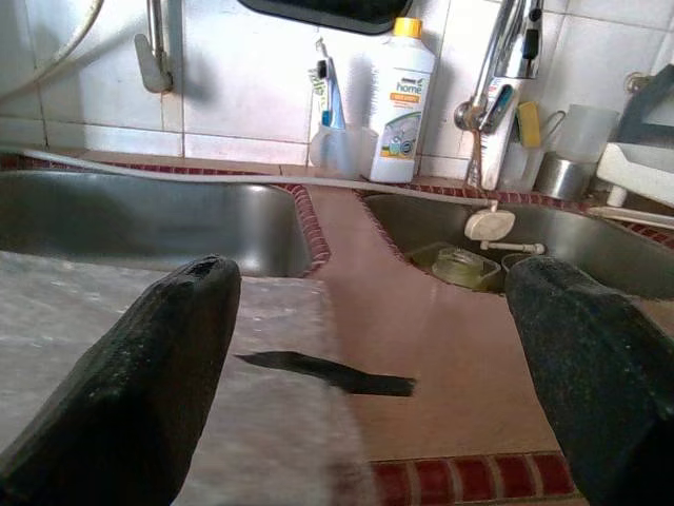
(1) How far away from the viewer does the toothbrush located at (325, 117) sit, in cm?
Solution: 58.2 cm
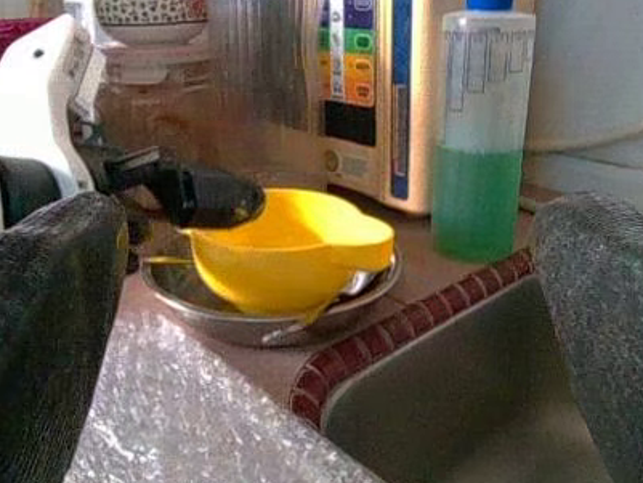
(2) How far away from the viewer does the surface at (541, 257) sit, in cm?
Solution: 10.1 cm
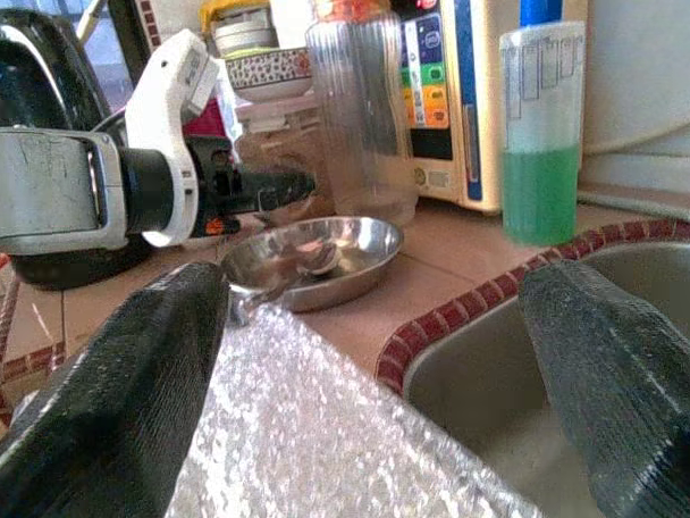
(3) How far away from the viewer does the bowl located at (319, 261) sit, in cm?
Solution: 39.8 cm
